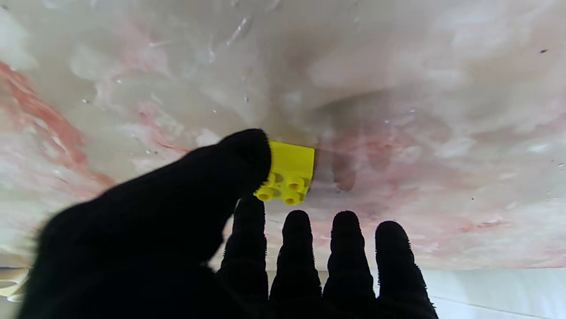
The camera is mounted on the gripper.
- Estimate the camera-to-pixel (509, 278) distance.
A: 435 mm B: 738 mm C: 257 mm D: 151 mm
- C
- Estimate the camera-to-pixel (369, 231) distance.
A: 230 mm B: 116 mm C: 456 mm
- A
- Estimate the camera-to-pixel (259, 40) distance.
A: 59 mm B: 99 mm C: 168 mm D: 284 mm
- B
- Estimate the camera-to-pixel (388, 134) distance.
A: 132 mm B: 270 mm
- A
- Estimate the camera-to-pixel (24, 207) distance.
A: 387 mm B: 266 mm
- B
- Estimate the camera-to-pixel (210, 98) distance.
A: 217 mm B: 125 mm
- B
